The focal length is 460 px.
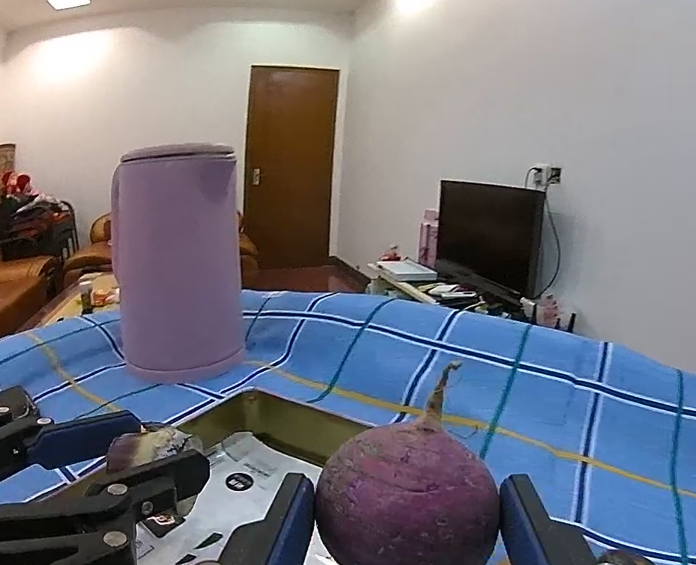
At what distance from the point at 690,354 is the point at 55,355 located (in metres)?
1.54

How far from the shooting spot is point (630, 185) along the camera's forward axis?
4.456ft

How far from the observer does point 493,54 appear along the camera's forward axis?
2093 mm

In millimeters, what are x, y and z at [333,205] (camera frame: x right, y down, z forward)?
(-151, -781, 4614)

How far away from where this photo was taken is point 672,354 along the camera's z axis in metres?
1.18

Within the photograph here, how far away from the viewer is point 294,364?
0.46 meters

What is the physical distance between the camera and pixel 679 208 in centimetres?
116.6

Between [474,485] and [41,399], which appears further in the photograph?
[41,399]

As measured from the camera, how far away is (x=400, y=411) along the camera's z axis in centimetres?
37.2

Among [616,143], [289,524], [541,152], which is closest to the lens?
[289,524]

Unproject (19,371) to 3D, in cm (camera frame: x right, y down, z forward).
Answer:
(-35.1, 7.3, 39.0)

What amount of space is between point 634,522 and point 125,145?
14.926ft

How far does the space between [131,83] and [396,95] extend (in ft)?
8.27

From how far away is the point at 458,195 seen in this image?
218.9cm

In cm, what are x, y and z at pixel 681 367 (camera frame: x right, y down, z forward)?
(103.3, 22.4, 114.4)

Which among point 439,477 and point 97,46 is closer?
point 439,477

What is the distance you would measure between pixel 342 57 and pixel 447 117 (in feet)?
7.57

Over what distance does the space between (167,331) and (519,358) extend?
1.082 feet

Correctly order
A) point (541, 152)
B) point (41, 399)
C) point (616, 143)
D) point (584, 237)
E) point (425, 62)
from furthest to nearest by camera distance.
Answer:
point (425, 62) > point (541, 152) > point (584, 237) > point (616, 143) > point (41, 399)

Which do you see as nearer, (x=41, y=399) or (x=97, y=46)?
(x=41, y=399)

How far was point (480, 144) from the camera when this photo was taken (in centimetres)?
224.6

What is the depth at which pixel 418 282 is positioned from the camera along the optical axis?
2.29m

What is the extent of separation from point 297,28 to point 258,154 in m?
1.37
